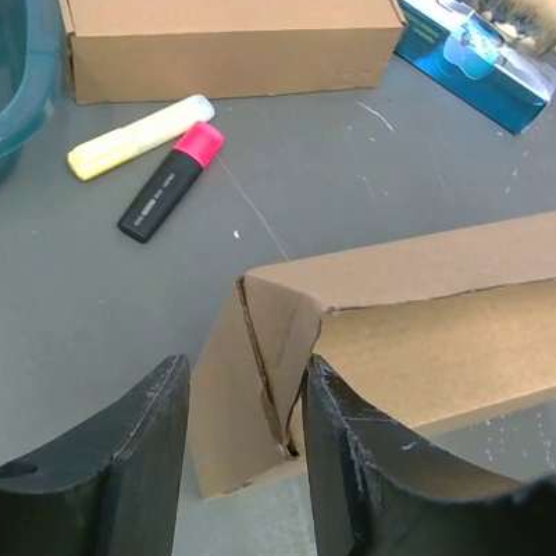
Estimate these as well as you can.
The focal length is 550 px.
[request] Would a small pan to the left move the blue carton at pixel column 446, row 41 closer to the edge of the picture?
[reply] yes
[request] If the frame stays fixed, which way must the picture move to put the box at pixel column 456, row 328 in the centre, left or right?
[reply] left
